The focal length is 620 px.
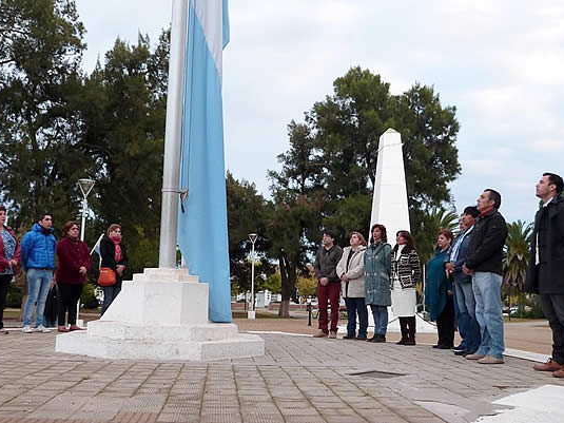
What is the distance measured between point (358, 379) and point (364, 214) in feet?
92.8

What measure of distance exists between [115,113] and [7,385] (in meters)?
20.8

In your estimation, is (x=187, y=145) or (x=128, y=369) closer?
(x=128, y=369)

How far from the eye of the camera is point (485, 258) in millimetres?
6858

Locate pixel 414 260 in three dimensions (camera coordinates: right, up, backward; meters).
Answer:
(2.09, -0.76, -9.74)

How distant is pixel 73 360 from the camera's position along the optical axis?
5768 mm

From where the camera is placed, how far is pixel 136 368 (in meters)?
5.30

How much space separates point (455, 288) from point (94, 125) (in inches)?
721

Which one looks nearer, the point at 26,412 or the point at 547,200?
the point at 26,412

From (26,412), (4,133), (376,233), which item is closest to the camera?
(26,412)

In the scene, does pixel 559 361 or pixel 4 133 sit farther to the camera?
pixel 4 133

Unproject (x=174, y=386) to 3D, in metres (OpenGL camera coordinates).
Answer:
(-0.76, -1.24, -4.35)

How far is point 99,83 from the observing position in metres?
23.4

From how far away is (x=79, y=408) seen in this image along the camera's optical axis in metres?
3.43

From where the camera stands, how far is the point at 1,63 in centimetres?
2122

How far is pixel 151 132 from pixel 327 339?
15237 mm

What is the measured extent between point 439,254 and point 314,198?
28005mm

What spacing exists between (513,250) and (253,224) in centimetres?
2740

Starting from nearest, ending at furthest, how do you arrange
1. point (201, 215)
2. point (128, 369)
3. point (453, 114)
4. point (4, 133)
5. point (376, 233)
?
1. point (128, 369)
2. point (201, 215)
3. point (376, 233)
4. point (4, 133)
5. point (453, 114)

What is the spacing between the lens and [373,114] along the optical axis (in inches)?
1372

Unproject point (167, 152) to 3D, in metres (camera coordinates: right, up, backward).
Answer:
(-1.31, 0.67, -6.98)

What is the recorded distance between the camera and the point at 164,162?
7.05 m

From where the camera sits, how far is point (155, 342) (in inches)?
239
